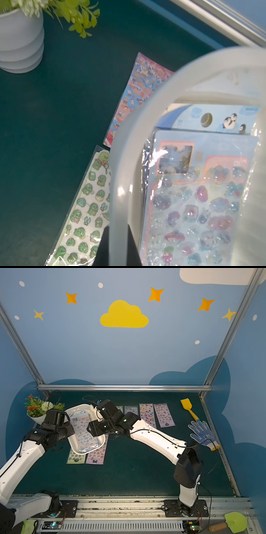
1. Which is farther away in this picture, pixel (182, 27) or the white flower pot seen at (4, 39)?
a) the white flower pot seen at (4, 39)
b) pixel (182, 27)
b
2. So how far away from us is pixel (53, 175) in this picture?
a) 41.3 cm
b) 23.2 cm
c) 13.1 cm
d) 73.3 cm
b
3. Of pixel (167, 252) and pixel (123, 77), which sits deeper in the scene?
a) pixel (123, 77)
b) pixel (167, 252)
a
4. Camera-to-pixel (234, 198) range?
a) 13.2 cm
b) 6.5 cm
a
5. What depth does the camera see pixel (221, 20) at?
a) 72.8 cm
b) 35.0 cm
b
